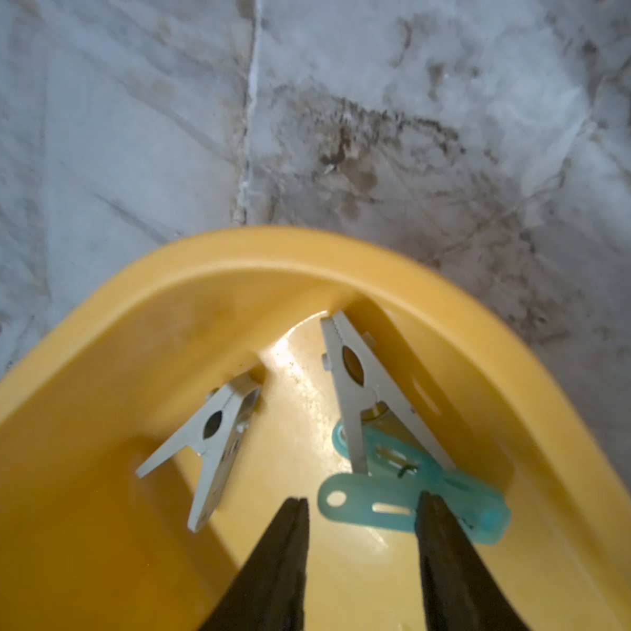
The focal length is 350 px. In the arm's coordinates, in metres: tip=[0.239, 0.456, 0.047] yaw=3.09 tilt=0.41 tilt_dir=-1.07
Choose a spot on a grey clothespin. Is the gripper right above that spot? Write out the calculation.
Grey clothespin: at (361, 394)
Spot straight below the gripper: (376, 485)
Offset right in the picture ≈ -0.006 m
Offset up in the picture ≈ 0.025 m
Picture right, in the arm's axes = (cos(yaw), sin(yaw)) = (cos(3.09), sin(3.09)) = (-0.999, 0.052)
Picture up, in the arm's axes = (-sin(yaw), cos(yaw)) = (-0.052, -0.999)
Move = offset right × picture right + offset up × picture up = -0.006 × (-0.999, 0.052) + 0.025 × (-0.052, -0.999) = (0.005, -0.025) m
Goal = tip + move = (0.239, 0.456) + (0.005, -0.025) = (0.244, 0.431) m
Distance to move = √(0.005² + (-0.025)²) = 0.025 m
Lined up (within 0.02 m)? 0.025 ≥ 0.02, so no
